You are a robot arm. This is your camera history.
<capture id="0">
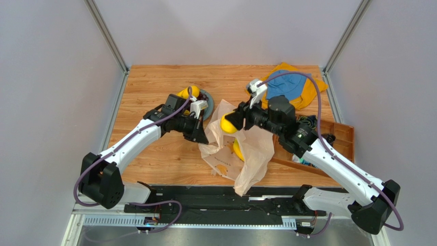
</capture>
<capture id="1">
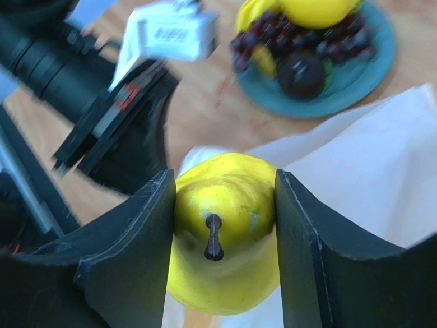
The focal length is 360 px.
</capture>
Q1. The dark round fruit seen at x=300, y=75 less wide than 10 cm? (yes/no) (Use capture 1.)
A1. yes

